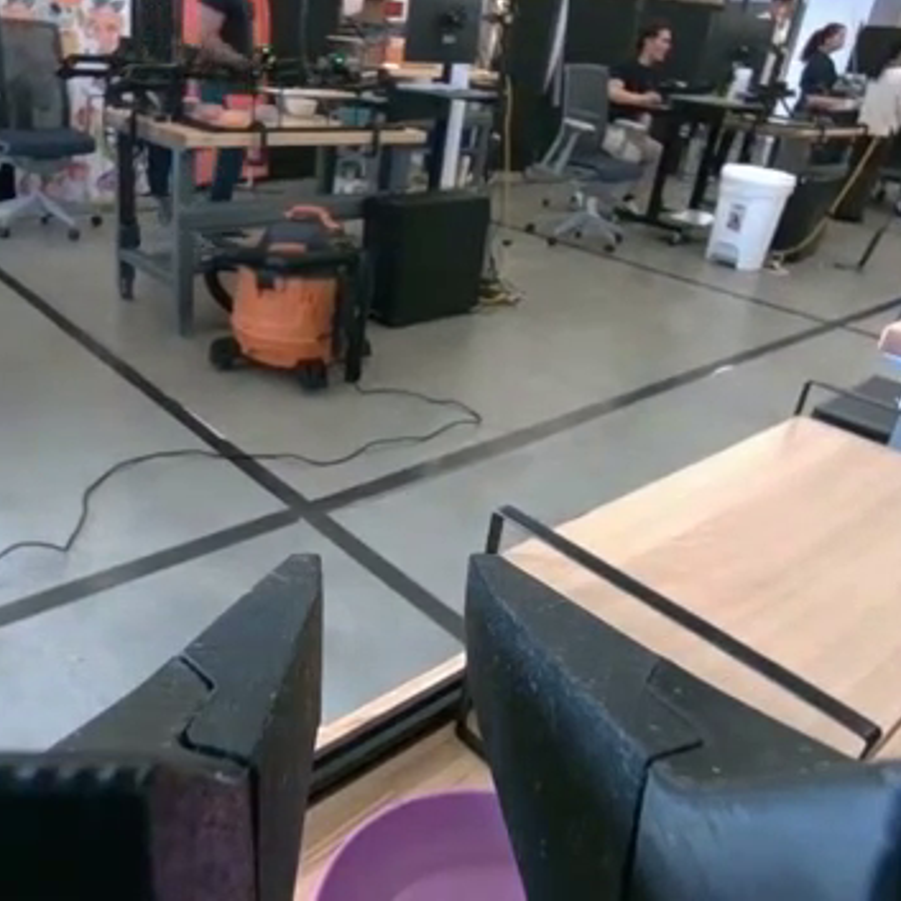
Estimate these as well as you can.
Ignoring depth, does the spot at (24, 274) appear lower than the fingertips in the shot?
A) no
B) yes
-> A
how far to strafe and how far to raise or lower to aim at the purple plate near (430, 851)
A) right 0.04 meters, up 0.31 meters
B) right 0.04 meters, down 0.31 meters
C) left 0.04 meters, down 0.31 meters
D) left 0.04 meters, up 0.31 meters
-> B
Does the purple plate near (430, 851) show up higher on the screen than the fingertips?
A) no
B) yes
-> A
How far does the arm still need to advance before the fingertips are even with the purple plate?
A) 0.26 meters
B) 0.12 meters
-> A
